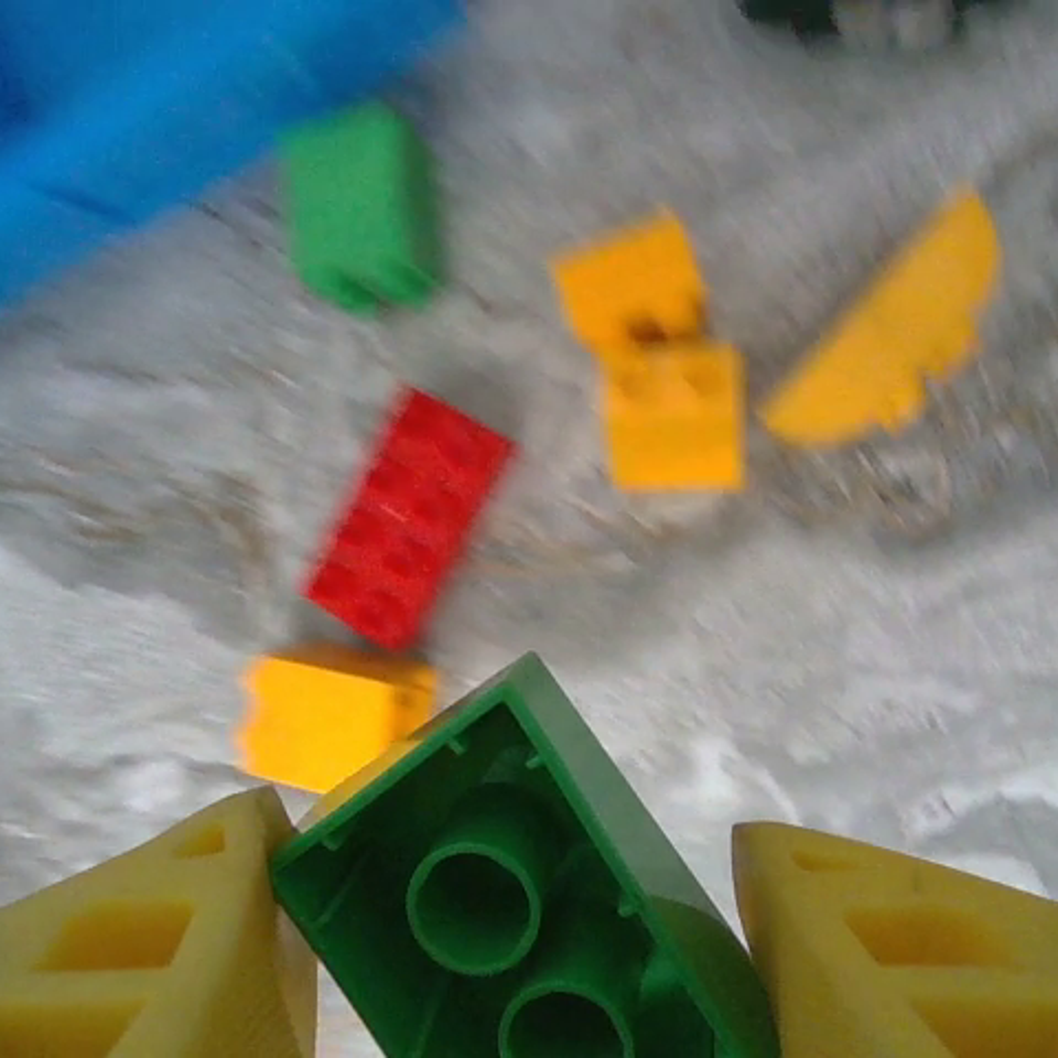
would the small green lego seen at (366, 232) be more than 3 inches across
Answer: No
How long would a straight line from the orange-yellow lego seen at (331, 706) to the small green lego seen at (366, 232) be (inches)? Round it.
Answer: 5 inches
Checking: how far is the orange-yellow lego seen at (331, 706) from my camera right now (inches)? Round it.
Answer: 9 inches
